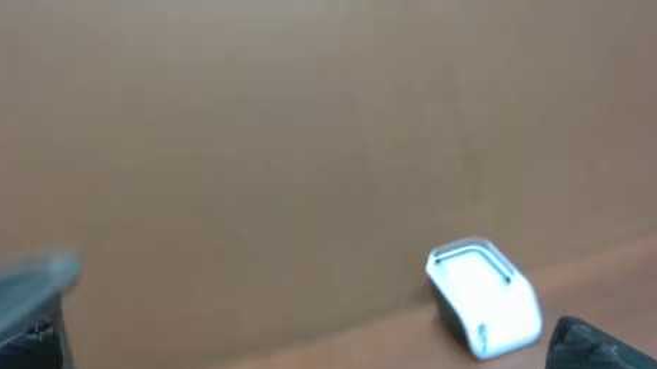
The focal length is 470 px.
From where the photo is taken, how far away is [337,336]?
2.230 feet

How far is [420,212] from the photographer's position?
692mm

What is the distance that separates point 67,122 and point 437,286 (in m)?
0.531

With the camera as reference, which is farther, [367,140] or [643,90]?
[643,90]

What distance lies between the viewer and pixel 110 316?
0.651 metres

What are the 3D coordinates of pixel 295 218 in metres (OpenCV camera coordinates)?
(-0.048, 0.048, 0.666)

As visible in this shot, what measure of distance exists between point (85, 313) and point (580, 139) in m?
0.768

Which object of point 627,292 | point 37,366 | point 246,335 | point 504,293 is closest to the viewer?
point 37,366

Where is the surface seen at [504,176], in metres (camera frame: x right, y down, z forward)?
(0.258, -0.012, 0.702)

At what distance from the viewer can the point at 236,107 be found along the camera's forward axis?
2.060ft

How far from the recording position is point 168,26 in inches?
23.51

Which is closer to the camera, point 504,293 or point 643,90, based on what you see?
point 504,293

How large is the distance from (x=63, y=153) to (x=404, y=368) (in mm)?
525

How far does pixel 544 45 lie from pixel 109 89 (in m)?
0.609

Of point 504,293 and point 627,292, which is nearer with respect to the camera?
point 504,293

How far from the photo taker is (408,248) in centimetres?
69.8

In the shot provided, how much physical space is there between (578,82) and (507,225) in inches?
9.11

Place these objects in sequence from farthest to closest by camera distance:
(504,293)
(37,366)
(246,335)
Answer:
(246,335), (504,293), (37,366)

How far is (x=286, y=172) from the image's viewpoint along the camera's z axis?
65.3 centimetres

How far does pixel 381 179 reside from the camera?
0.675 m

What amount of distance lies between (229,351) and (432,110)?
18.09 inches

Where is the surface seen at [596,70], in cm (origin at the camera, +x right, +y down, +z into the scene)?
(38.7, -16.5, 69.6)

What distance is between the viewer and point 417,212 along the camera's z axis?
691 millimetres
